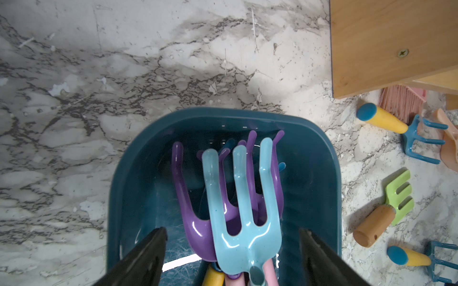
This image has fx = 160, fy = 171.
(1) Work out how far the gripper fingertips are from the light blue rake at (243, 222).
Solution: about 2.0 centimetres
